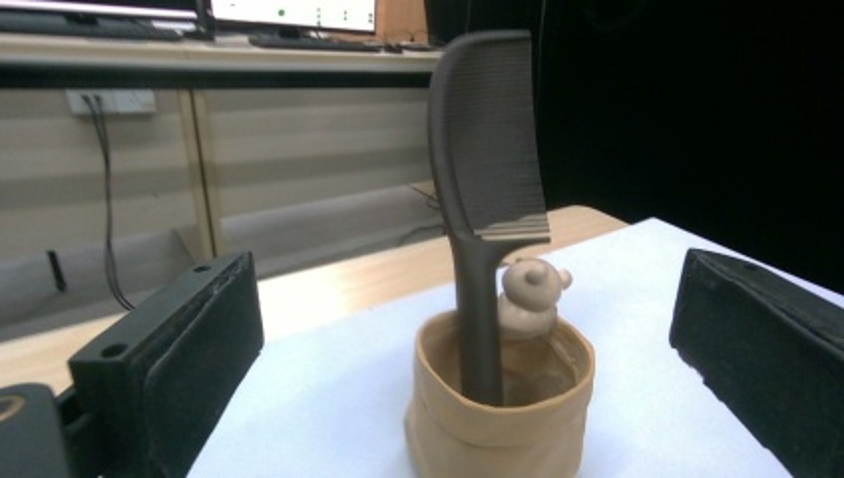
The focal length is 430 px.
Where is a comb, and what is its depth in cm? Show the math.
Pixel: (482, 138)
Endpoints: (447, 223), (546, 213)
Size in the image = √((546 − 447)² + (223 − 213)²) = 100 px
Physical size ≈ 4.8 cm
Distance from the camera = focal length × physical size ÷ size in the image = 430 × 4.8 ÷ 100 = 20.6 cm
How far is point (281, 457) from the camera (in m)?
0.209
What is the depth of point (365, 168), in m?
1.579
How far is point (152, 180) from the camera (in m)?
1.172
